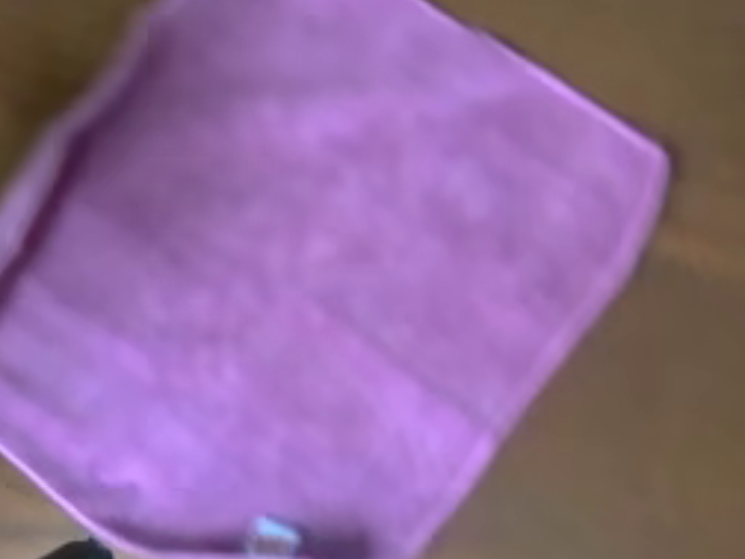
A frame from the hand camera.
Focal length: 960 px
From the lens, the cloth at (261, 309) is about 46.1 centimeters away.
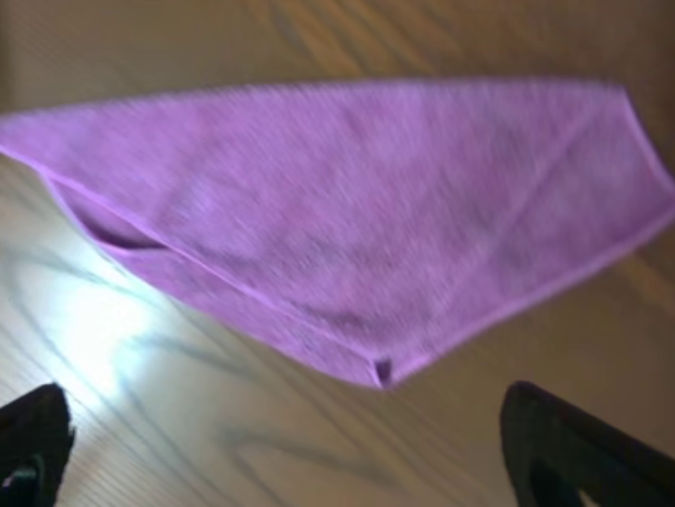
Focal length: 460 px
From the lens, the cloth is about 27.9 centimeters away.
